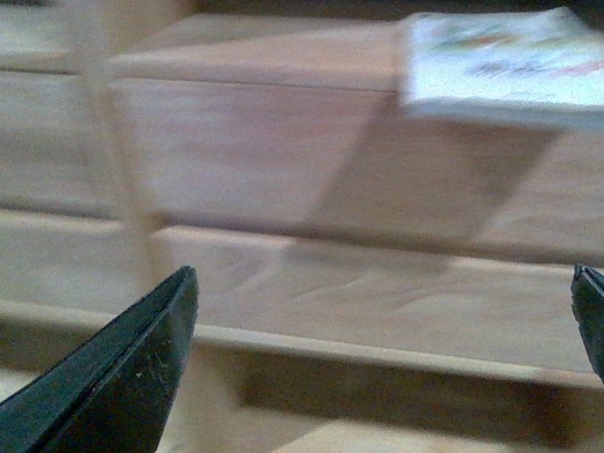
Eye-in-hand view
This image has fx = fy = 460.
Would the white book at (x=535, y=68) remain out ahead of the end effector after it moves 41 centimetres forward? No
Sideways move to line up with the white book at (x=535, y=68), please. Right: 12.2 centimetres
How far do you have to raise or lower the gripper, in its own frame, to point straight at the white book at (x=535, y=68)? Down: 2.1 centimetres
